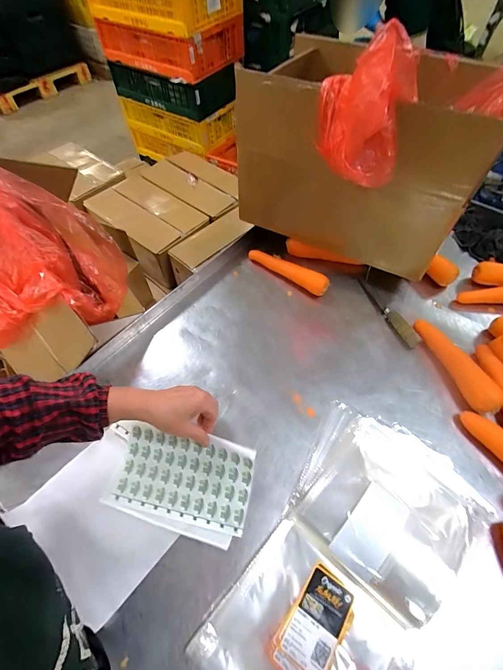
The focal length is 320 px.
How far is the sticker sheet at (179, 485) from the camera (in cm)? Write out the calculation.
Endpoints: (112, 477), (249, 502)
Physical size ≈ 21.3 cm
Size in the image = √((249 − 112)² + (502 − 477)²) = 139 px
Distance = focal length × physical size ÷ size in the image = 320 × 21.3 ÷ 139 = 49.0 cm
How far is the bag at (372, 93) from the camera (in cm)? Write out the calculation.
Endpoints: (395, 19), (342, 177)
Physical size ≈ 24.6 cm
Size in the image = √((395 − 342)² + (177 − 19)²) = 167 px
Distance = focal length × physical size ÷ size in the image = 320 × 24.6 ÷ 167 = 47.1 cm
